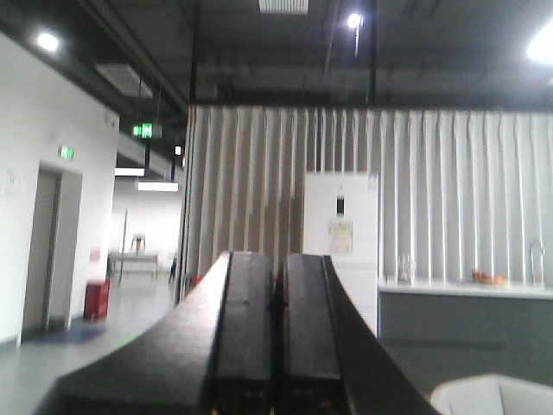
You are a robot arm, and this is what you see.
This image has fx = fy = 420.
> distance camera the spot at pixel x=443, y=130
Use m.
4.054 metres
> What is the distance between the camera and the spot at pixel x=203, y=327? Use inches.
3.1 inches
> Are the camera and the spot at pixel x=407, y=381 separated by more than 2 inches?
yes
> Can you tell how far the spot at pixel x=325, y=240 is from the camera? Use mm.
3376 millimetres
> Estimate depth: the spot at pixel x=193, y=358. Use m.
0.071 metres
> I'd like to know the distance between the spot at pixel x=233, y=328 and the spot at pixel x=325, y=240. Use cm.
334.0 centimetres
